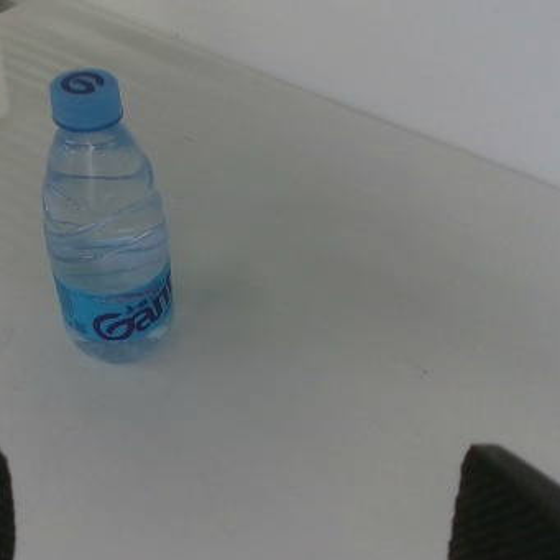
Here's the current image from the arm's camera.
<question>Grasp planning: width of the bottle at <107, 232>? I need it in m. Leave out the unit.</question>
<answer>0.060</answer>
